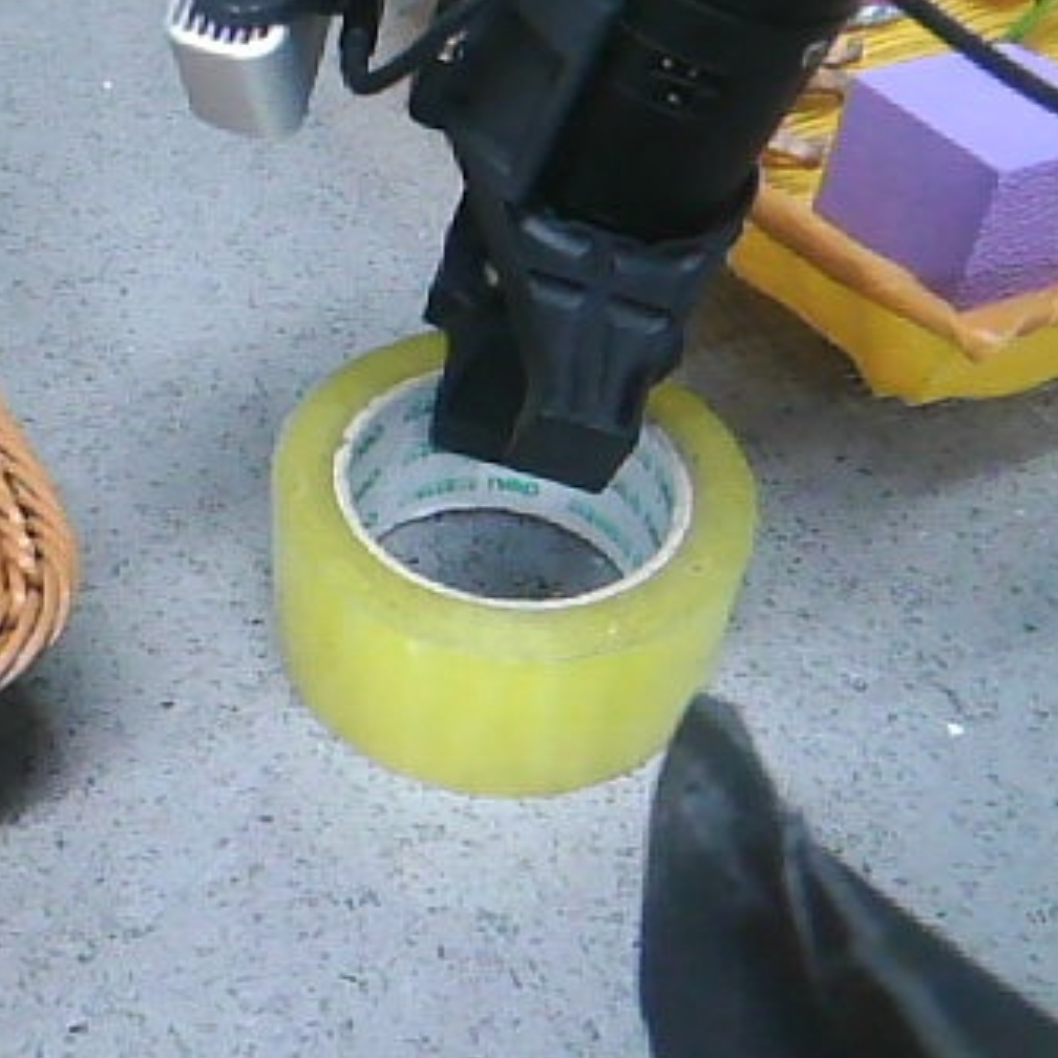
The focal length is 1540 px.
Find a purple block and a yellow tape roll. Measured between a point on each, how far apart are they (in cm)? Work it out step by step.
Purple block: at (958, 177), depth ≈ 40.7 cm
Yellow tape roll: at (483, 697), depth ≈ 32.6 cm
Offset across the image ≈ 18.4 cm
Depth offset = 40.7 − 32.6 = 8.1 cm
Straight-line distance = √(offset across the image² + depth offset²) = √(18.4² + 8.1²) = 20.1 cm
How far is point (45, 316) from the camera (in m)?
0.47
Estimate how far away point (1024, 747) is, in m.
0.36
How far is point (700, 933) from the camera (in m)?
0.10
